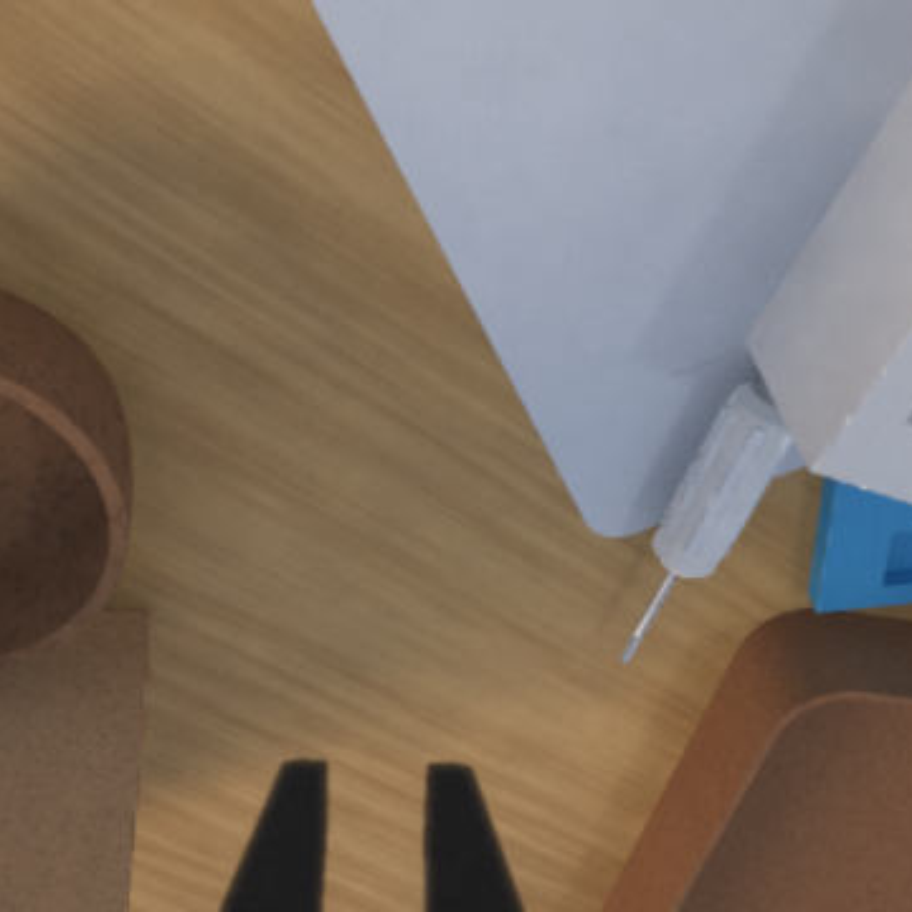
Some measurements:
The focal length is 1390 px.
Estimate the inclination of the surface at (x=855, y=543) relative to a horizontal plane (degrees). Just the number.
0
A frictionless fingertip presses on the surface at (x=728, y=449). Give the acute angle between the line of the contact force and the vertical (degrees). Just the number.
53
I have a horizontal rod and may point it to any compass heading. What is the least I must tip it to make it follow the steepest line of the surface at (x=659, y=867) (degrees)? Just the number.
90
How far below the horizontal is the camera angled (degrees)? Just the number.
53
